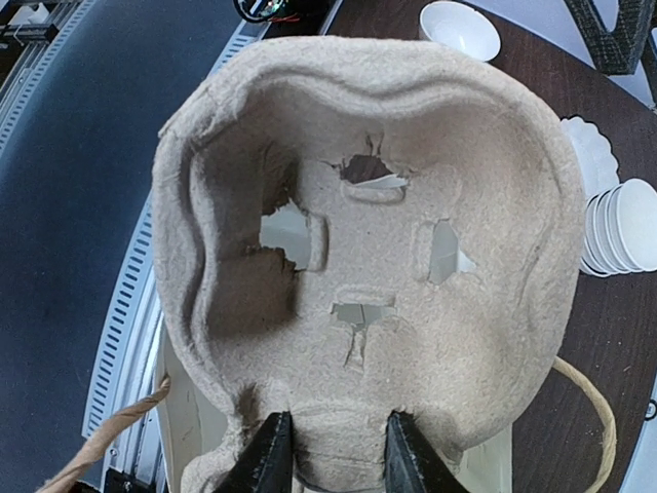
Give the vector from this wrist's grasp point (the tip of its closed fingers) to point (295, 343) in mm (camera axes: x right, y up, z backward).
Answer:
(-14, 24, -13)

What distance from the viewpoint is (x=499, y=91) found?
0.061m

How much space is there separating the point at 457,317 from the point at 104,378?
0.423m

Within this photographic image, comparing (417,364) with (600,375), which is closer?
(417,364)

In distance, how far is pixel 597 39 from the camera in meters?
0.081

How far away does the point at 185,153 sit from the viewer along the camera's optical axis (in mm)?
72

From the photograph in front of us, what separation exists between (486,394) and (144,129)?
0.468m

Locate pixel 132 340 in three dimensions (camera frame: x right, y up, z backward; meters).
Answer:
(-0.236, -0.113, -0.352)

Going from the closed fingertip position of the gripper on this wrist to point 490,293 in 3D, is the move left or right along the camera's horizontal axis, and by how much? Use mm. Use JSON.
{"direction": "right", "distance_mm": 41}

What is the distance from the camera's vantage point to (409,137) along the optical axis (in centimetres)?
8.2

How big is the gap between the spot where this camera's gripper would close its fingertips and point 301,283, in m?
0.048

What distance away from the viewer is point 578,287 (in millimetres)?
401

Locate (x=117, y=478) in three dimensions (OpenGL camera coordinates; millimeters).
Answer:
(-279, -302, -319)

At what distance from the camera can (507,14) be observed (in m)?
0.485

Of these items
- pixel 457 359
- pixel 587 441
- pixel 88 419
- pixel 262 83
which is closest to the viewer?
pixel 262 83

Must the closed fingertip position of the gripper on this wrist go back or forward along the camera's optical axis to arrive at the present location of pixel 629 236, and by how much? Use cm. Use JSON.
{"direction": "forward", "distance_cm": 14.0}

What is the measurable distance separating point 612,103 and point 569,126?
0.211m

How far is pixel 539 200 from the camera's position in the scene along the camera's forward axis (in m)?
0.070

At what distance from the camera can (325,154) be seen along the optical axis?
98mm

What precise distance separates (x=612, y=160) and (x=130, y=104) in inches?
27.78

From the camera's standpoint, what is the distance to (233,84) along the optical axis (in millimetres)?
67

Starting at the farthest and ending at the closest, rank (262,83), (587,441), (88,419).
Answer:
1. (587,441)
2. (88,419)
3. (262,83)

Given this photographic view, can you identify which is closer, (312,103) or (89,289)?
(312,103)

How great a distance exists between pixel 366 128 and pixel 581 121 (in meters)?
0.503

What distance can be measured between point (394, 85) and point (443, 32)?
1.563ft

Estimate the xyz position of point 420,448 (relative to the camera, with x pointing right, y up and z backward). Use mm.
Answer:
(20, -47, -70)

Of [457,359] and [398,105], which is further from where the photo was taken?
[457,359]
